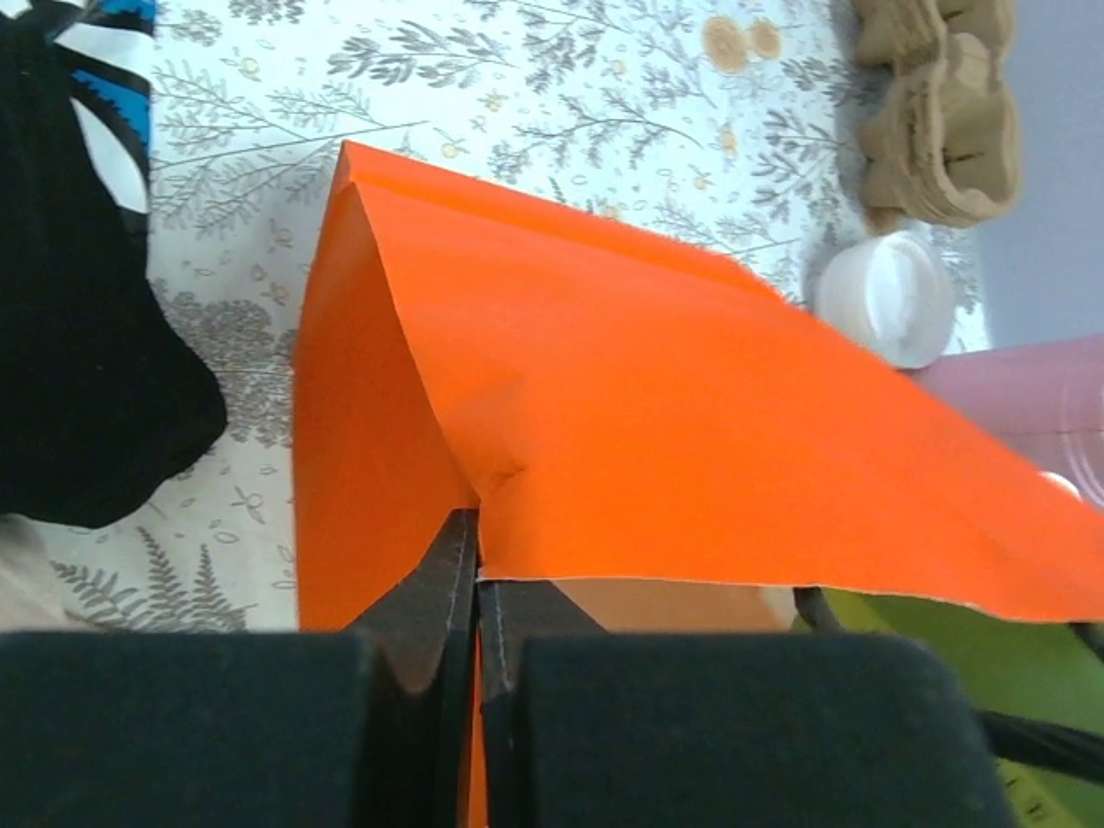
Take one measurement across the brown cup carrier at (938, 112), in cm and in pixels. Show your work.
True size ≈ 10.3 cm
Opposite edges: (875, 115), (1015, 110)
Apparent size = √((1015 − 875)² + (115 − 110)²) = 140 px
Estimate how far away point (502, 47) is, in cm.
42.1
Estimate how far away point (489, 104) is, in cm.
41.5
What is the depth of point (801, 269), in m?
0.520
